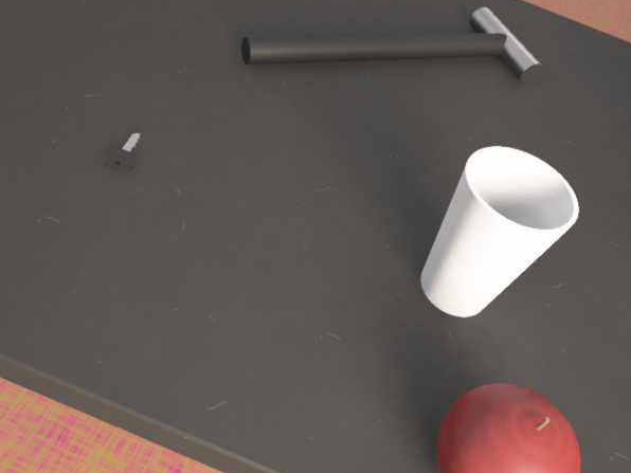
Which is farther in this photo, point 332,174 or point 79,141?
point 332,174

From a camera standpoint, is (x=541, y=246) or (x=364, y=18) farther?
(x=364, y=18)

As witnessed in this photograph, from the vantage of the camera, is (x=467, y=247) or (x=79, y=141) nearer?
(x=467, y=247)

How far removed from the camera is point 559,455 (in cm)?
30.4

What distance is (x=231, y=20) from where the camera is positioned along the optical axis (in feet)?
2.029

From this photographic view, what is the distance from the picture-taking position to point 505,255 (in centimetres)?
37.1

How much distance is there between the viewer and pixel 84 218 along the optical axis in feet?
1.367

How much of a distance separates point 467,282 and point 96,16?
42.0 cm

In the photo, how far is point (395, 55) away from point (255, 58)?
0.153 meters

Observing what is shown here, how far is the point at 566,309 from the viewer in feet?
1.529

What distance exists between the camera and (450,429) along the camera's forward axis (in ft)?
1.071

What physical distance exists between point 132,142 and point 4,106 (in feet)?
0.330

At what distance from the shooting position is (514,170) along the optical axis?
407mm

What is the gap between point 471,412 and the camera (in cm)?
32.1

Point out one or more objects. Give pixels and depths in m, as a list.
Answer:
- cup (490, 240): 0.367 m

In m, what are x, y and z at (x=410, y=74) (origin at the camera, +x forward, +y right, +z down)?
(0.631, 0.099, -0.168)

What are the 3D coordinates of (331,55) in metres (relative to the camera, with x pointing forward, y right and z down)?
(0.594, 0.016, -0.177)

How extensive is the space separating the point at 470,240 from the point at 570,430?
0.400 ft
